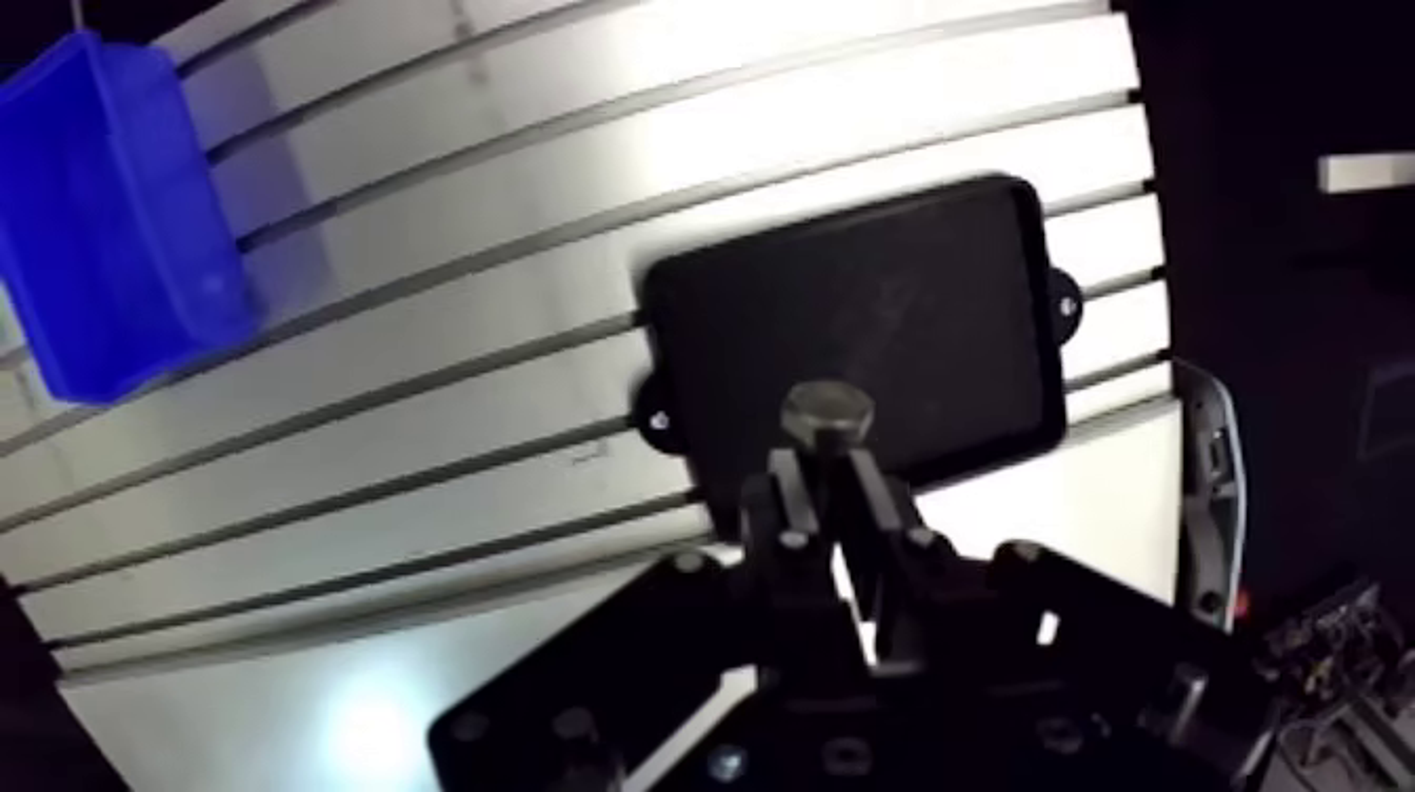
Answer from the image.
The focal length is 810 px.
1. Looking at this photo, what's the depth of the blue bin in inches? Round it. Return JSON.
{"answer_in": 14}
